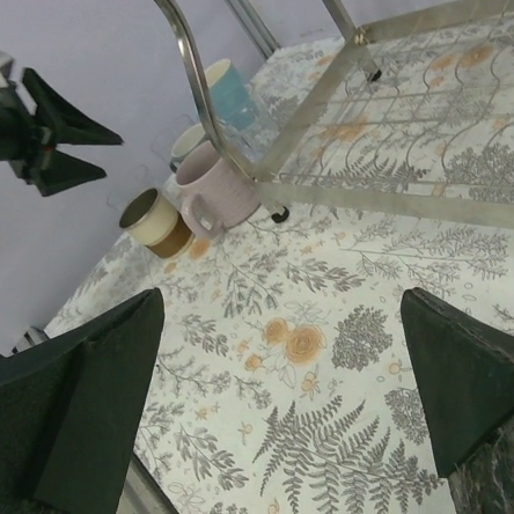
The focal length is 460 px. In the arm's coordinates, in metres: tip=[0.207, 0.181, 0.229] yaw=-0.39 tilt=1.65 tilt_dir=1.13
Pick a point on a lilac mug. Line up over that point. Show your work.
Lilac mug: at (220, 198)
Where the gripper would land: (480, 484)
Offset right in the picture ≈ -0.208 m
Offset up in the picture ≈ 0.360 m
Picture right, in the arm's axes = (cos(yaw), sin(yaw)) = (cos(-0.39), sin(-0.39)) = (0.925, -0.380)
Picture up, in the arm's axes = (-sin(yaw), cos(yaw)) = (0.380, 0.925)
Move = offset right × picture right + offset up × picture up = -0.208 × (0.925, -0.380) + 0.360 × (0.380, 0.925) = (-0.056, 0.412) m
Target = tip + move = (0.207, 0.181) + (-0.056, 0.412) = (0.151, 0.593) m
Length of the move = √((-0.056)² + 0.412²) = 0.416 m
Lined up before the move (within 0.02 m)? 0.416 ≥ 0.02, so no
